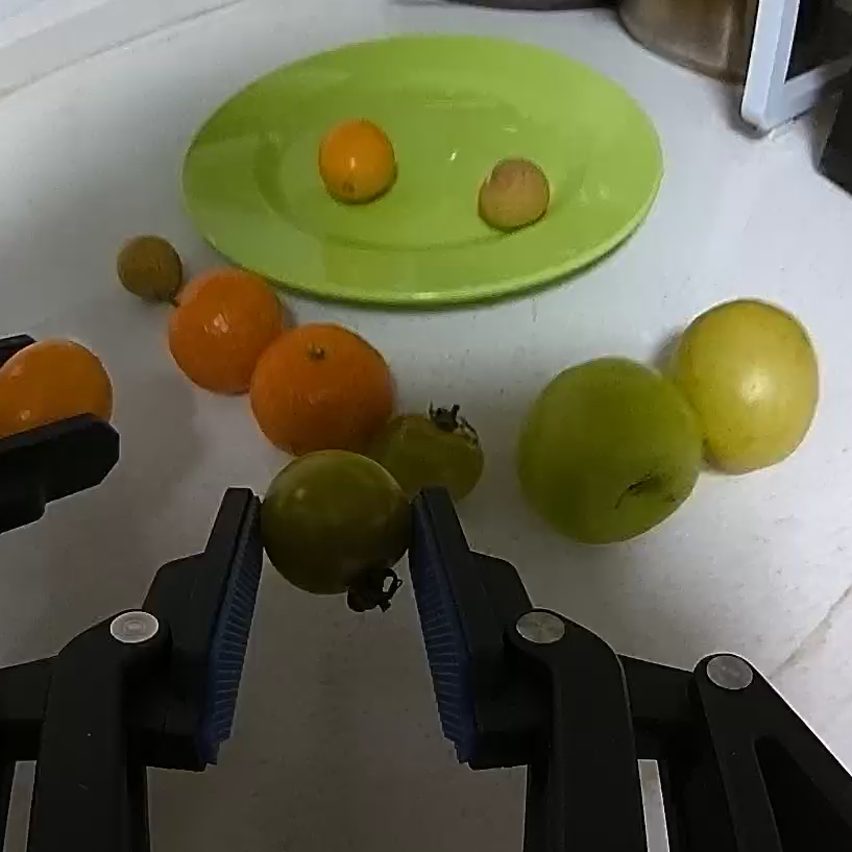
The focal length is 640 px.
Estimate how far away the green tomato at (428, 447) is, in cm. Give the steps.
Actual size ≈ 2.8 cm
Edge pixels: (400, 416), (468, 492)
Apparent size = √((468 − 400)² + (492 − 416)²) = 102 px
Distance from the camera = focal length × actual size ÷ apparent size = 640 × 2.8 ÷ 102 = 17.6 cm
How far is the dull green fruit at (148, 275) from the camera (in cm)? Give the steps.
Actual size ≈ 2.6 cm
Edge pixels: (143, 298), (158, 236)
Apparent size = √((158 − 143)² + (298 − 236)²) = 64 px
Distance from the camera = focal length × actual size ÷ apparent size = 640 × 2.6 ÷ 64 = 26.0 cm
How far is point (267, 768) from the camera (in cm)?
13.6
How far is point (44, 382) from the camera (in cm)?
13.8
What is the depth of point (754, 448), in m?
0.146
